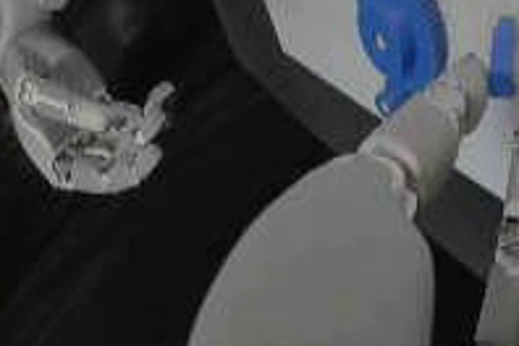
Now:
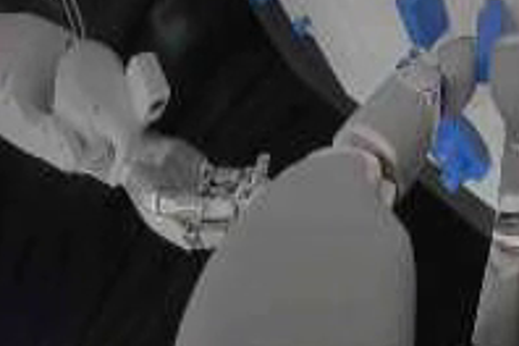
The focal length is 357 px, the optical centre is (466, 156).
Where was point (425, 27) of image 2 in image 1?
out of view
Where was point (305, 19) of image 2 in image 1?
out of view
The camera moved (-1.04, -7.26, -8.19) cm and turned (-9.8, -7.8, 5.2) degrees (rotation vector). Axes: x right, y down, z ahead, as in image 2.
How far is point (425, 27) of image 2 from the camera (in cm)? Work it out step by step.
In image 1: out of view, so can't triangulate
Estimated depth ≈ 14.7 cm
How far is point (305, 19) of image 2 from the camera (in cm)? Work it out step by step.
In image 1: out of view, so can't triangulate
Estimated depth ≈ 29.0 cm
